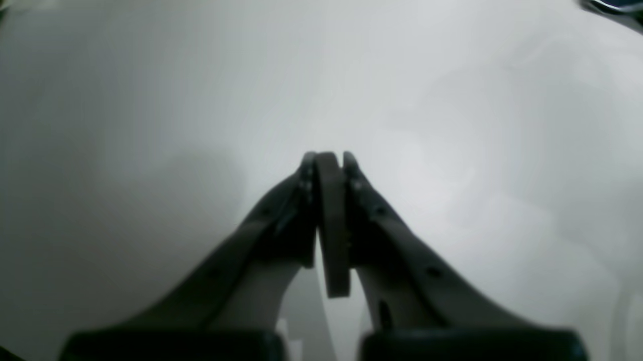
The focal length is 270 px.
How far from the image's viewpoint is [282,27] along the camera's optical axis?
0.251 metres

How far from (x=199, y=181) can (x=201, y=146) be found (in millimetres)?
30

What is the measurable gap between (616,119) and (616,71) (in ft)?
0.141

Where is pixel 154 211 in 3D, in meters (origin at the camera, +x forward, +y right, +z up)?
(0.210, -0.133, -0.022)

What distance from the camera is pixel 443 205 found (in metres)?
0.193

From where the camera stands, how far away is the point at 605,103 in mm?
203

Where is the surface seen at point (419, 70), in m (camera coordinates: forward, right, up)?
(0.225, 0.076, 0.093)

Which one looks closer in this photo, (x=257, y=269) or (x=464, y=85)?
(x=257, y=269)

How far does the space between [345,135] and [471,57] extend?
0.409 feet

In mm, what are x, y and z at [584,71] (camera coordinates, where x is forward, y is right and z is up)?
(212, 204, 88)

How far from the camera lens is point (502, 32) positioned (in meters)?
0.230

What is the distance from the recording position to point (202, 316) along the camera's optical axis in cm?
5.2

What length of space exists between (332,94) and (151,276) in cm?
19.6

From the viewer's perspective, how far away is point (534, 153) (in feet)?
0.648

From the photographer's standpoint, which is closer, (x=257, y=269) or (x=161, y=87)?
(x=257, y=269)

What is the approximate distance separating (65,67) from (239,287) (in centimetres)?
33.9

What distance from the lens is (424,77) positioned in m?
0.223

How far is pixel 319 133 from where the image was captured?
0.216m

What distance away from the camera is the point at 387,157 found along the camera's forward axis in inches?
8.13

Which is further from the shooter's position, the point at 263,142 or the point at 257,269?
the point at 263,142

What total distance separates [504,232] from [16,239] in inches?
14.68
